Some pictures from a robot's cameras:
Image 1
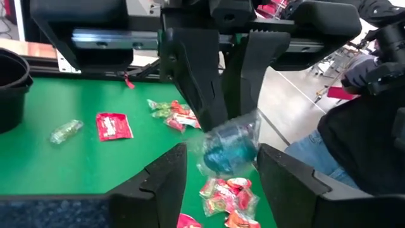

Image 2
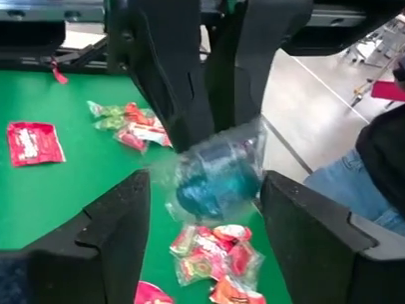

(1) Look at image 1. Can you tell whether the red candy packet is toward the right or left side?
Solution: left
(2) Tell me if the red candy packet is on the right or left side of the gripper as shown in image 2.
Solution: left
